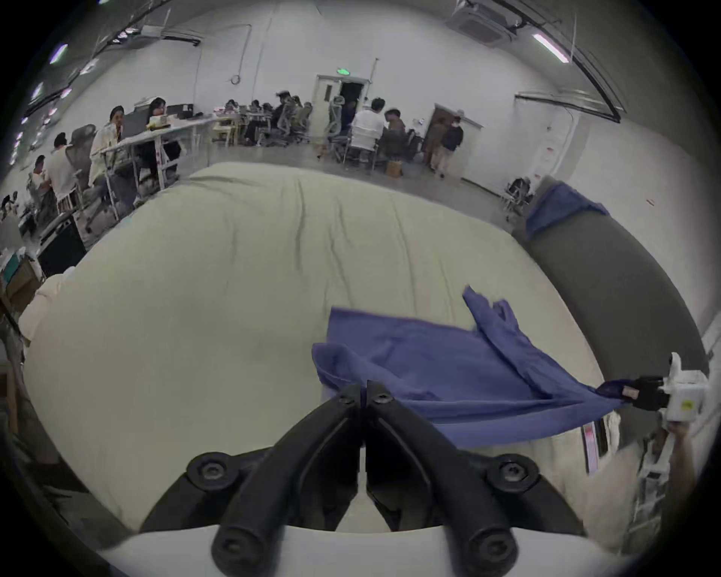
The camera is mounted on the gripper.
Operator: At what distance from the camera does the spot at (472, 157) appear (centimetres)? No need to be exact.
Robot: 557 cm
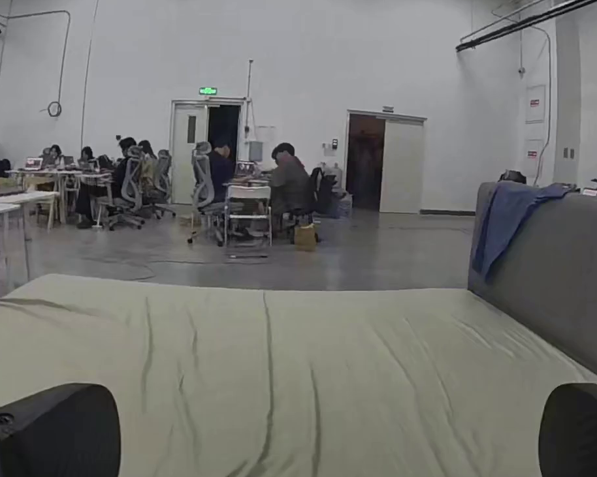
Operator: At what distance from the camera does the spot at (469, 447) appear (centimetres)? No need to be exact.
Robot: 65 cm
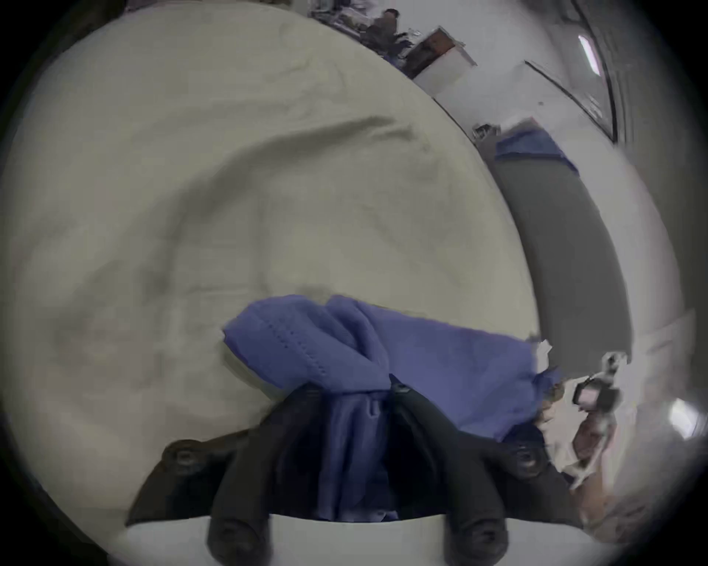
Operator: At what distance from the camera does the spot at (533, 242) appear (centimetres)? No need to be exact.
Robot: 79 cm
